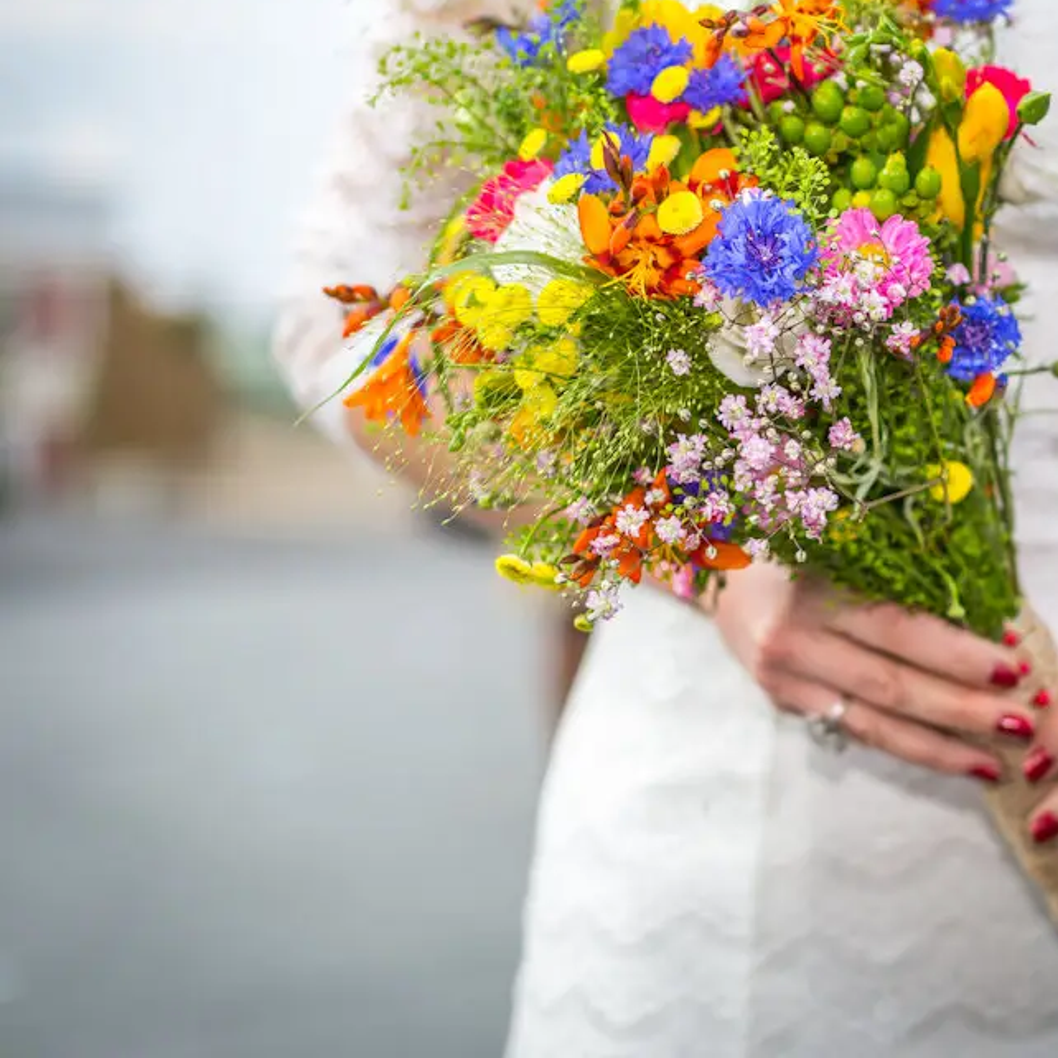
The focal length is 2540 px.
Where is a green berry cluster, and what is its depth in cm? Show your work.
Location: (859, 149)
Edge pixels: (798, 96), (933, 213)
Apparent size = sqrt((933 - 798)^2 + (213 - 96)^2) = 179 px
Actual size: about 6.2 cm
Distance = focal length * actual size / apparent size = 2540 * 6.2 / 179 = 88.0 cm
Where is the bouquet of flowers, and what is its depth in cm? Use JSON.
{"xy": [747, 310], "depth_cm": 85.5}
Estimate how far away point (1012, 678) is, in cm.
95.6
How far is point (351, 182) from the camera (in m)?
1.10
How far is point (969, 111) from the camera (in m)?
0.89
